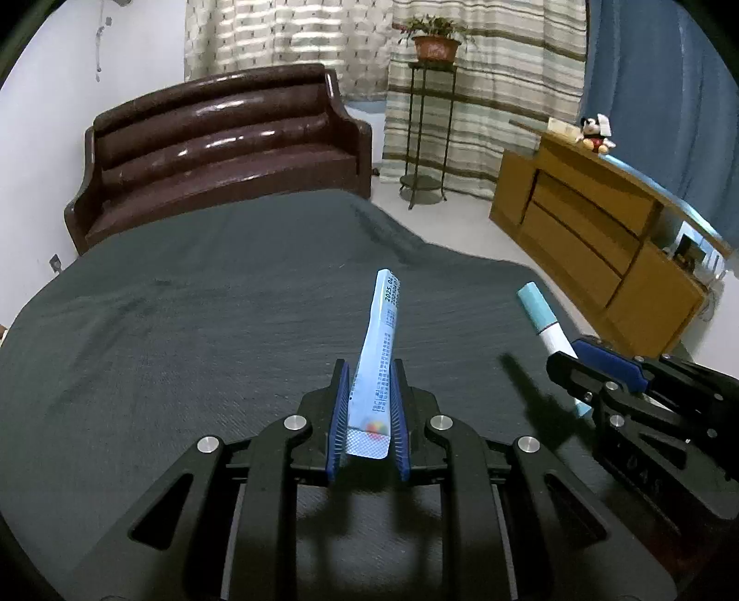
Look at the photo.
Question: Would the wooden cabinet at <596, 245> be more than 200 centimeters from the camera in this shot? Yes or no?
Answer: no

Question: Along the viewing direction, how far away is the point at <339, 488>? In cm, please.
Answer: 13.1 centimeters, roughly.

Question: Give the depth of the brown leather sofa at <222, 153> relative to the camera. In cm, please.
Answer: 146.9 centimeters.

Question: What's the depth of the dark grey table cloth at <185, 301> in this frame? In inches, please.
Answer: It's 9.1 inches away.

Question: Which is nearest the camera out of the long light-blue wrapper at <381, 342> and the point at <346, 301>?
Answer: That's the long light-blue wrapper at <381, 342>.

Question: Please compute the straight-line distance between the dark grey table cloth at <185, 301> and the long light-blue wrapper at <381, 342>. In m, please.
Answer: About 0.210 meters apart.

